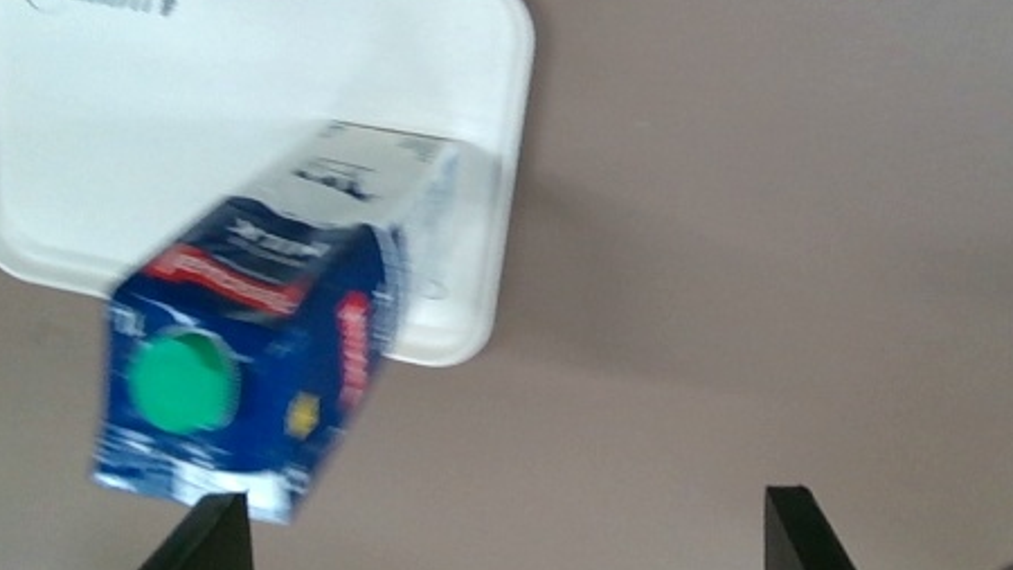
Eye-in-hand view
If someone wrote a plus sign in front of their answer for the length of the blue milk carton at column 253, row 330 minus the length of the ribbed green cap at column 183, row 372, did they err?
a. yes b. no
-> b
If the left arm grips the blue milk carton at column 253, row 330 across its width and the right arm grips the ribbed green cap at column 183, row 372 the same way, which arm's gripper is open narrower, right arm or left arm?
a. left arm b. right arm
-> b
